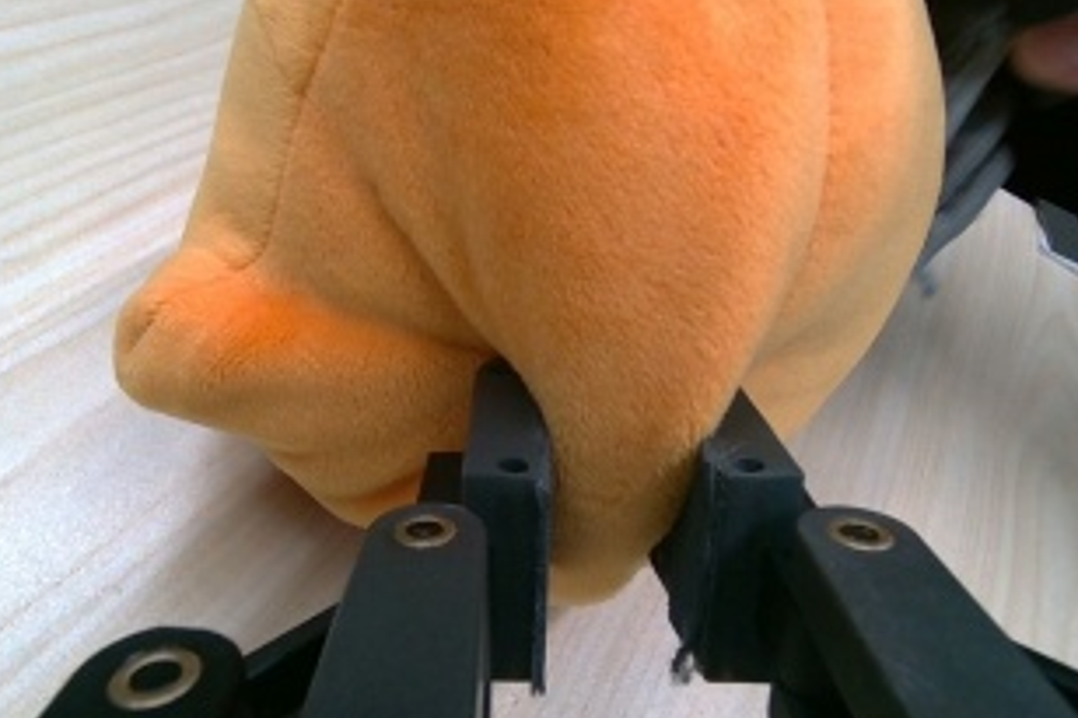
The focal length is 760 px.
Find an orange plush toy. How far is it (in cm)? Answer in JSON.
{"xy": [575, 166], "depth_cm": 7.5}
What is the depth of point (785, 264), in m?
0.082
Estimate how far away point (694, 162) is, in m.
0.075
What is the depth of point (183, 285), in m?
0.095
